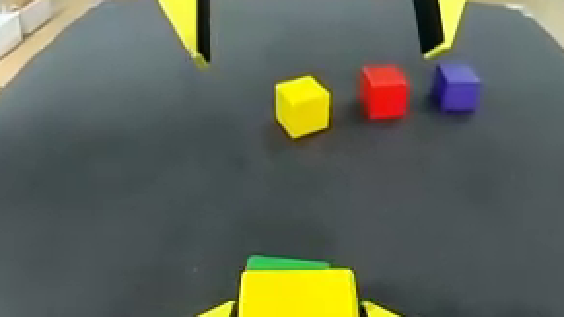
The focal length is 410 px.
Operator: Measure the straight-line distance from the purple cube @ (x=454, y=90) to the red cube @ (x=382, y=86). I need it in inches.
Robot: About 2.6 in
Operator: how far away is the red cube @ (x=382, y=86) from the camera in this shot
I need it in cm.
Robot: About 30.6 cm
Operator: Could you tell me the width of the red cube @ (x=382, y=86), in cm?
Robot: About 3.8 cm
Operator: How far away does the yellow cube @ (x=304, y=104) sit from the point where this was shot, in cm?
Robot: About 28.8 cm
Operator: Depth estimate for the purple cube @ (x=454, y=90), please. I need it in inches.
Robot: About 12.7 in
